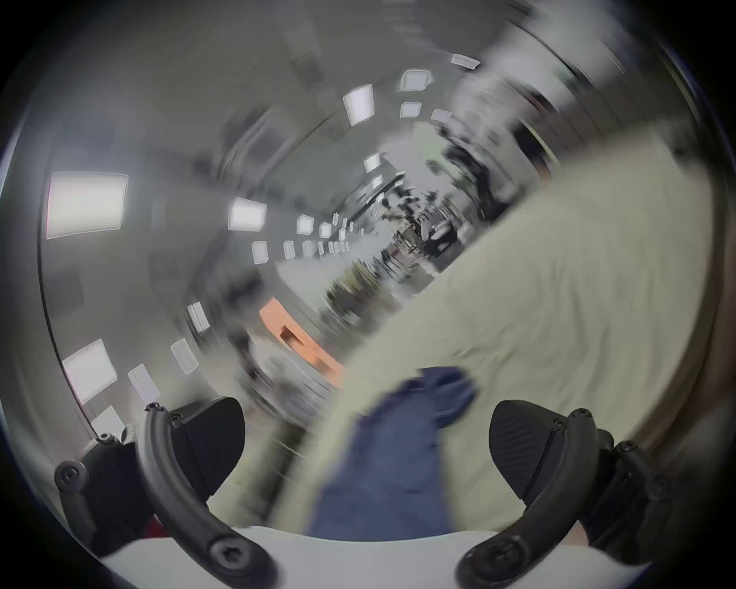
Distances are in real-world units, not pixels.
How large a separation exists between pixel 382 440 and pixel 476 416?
263 mm

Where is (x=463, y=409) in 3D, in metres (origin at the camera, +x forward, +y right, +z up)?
(0.339, 0.172, -0.210)

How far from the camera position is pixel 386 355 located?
0.921 m

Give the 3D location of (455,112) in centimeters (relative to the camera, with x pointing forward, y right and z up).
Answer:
(249.0, 138.1, 287.2)

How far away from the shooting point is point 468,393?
1.172ft

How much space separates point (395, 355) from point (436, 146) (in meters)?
4.208

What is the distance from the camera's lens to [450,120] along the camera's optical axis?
9.168 feet

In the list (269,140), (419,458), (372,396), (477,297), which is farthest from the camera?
(269,140)

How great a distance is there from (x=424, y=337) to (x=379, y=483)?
1.618 ft

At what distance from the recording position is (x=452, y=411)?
34.2 centimetres

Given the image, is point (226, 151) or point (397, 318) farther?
point (226, 151)

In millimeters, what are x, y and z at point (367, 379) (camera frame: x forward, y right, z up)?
(909, -4, -370)

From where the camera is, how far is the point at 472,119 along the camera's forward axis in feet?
7.703

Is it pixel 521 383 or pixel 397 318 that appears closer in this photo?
pixel 521 383

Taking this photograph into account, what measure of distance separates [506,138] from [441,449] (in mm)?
3519

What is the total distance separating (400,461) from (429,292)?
0.822 m

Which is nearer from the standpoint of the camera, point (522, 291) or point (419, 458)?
point (419, 458)

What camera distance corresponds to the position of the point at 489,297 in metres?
0.557

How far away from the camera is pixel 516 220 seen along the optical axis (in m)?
0.767

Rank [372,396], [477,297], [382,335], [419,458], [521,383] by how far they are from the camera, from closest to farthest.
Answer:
[521,383], [419,458], [477,297], [372,396], [382,335]

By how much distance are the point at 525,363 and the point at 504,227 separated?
0.774 metres

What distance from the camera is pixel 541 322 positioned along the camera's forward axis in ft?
1.058

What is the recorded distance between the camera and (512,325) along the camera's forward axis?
395 millimetres
